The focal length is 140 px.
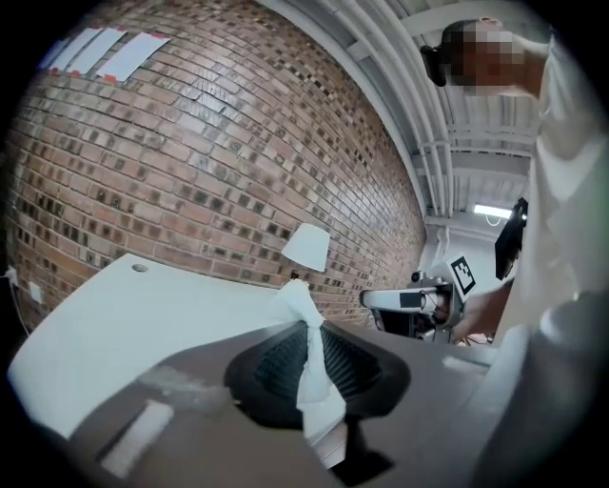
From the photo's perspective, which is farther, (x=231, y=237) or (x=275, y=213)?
(x=275, y=213)

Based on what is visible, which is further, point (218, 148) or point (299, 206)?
point (299, 206)

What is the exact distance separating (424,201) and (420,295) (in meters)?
3.025

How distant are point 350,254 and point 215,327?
0.960 meters

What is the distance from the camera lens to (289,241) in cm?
64.0

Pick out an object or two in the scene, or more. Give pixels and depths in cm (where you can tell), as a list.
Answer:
- brick wall (190,172): 41.1 cm
- tissue (311,357): 9.8 cm
- table (133,320)

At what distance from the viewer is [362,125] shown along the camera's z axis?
886 millimetres

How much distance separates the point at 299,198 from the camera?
0.715m

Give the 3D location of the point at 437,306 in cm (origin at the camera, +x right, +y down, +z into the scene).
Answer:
(17.0, 7.8, 14.9)

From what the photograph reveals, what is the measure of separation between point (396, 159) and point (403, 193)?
433 millimetres

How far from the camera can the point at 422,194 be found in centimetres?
208.7

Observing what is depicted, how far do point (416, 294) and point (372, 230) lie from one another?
1.139 metres

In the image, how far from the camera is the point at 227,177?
50.0 cm

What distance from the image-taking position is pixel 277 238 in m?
0.690

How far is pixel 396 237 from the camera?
61.83 inches

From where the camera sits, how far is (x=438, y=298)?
0.151 metres

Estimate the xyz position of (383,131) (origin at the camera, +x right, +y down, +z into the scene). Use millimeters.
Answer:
(710, -1129, 1076)

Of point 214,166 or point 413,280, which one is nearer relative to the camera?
point 413,280
